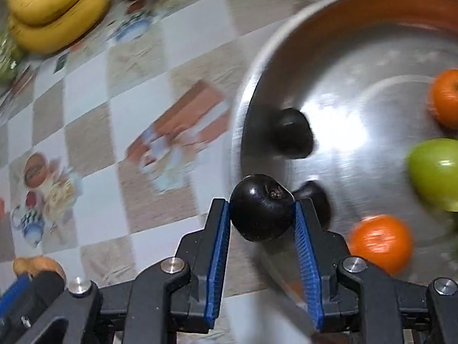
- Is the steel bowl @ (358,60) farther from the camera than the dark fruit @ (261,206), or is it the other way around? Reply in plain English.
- For the steel bowl @ (358,60) versus the dark fruit @ (261,206), the deeper object is the steel bowl.
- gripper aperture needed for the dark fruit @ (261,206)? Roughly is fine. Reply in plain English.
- The dark fruit @ (261,206) is roughly 26 mm across.
